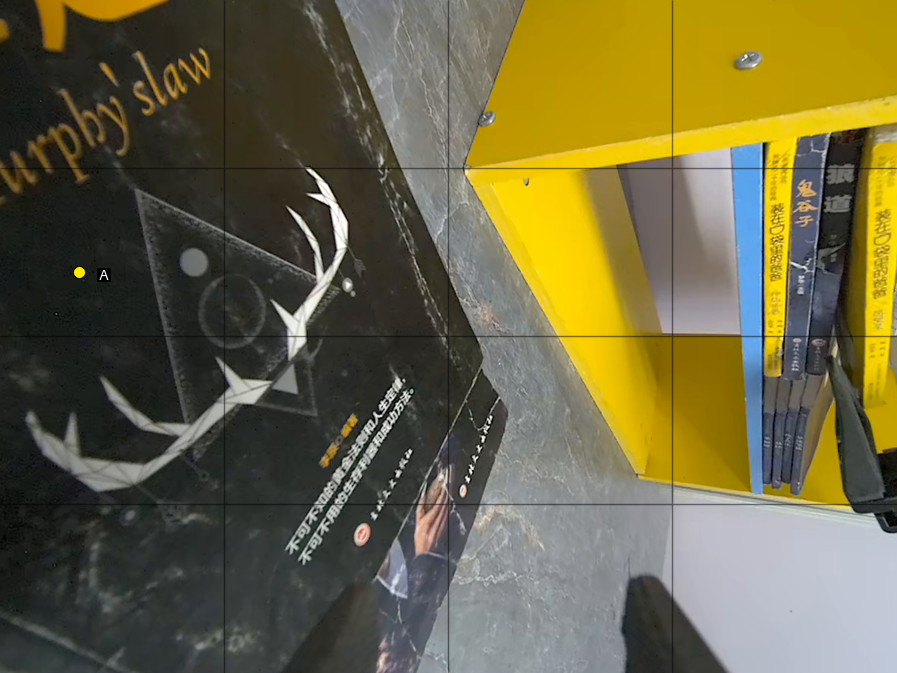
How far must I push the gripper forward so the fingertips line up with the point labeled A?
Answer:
About 30 mm along the axis.
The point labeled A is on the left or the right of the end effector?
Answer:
My answer: left.
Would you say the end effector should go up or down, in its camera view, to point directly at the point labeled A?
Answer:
Up from the camera's view.
